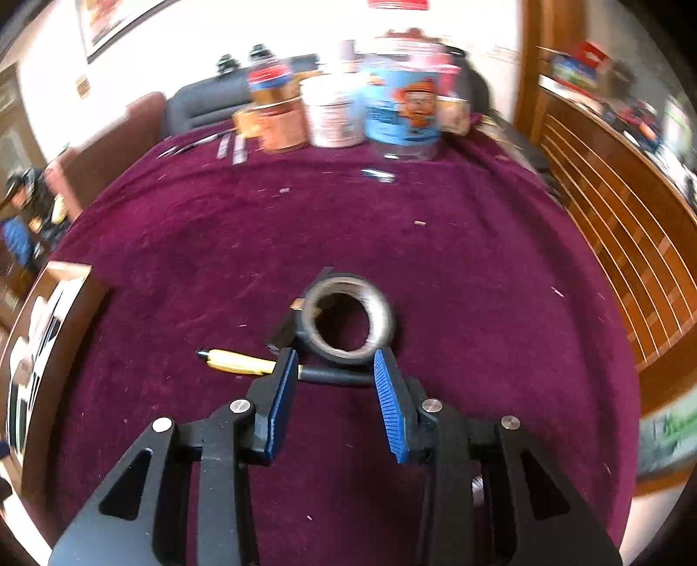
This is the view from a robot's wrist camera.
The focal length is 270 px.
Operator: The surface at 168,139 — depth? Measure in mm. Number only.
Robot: 591
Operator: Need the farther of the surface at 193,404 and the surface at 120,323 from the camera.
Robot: surface at 120,323
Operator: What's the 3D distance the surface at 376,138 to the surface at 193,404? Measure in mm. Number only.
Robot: 361
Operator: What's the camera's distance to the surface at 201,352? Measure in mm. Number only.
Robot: 184
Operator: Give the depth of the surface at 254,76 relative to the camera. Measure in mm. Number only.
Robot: 296
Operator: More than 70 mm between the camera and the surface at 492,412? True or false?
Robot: True.
